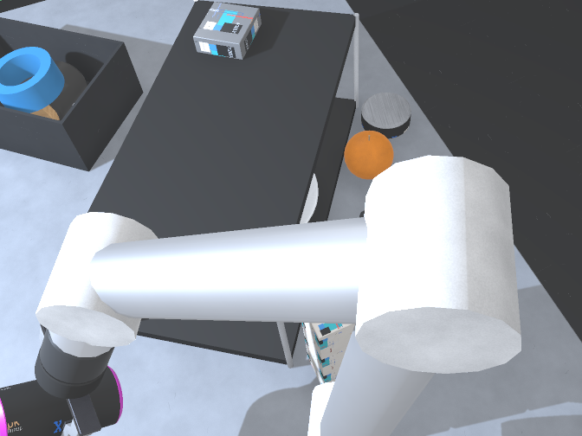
Q1. Of the can at pixel [386, 114] and the surface at [300, 75], which has the smaller depth?
A1. The surface at [300, 75].

Q2. Give the range difference of the box at pixel [228, 30] relative to the surface at [192, 243]. Report lengths in cm.
A2. 48.9 centimeters.

Q3. Based on this photo, what's the distance between the can at pixel [386, 114] and the box at pixel [228, 30]? Report lengths in cm.
A3. 30.7 centimeters.

Q4. How far off is the surface at [126, 124] from whoever took this picture? Report lengths in cm.
A4. 115.0 centimeters.

Q5. what is the distance from camera to the surface at [455, 4] minus the distance to the surface at [488, 413]
Report lengths in cm.
A5. 173.8 centimeters.

Q6. Can you tell me whether the surface at [303, 129] or the surface at [395, 119] is closer to the camera?
A6. The surface at [303, 129].

Q7. What is the direct line distance between the surface at [192, 243] and the surface at [488, 413]? Report lengths in cm.
A7. 54.4 centimeters.

